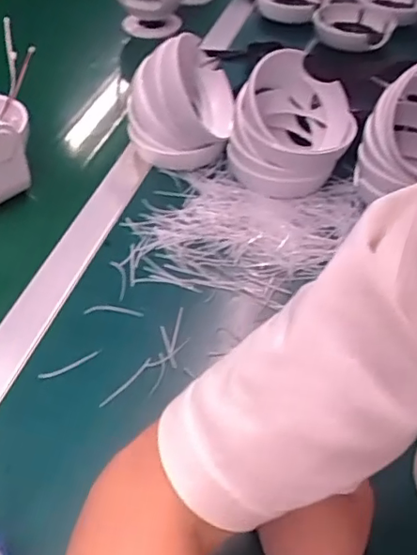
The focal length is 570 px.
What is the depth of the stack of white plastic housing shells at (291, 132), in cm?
61.6
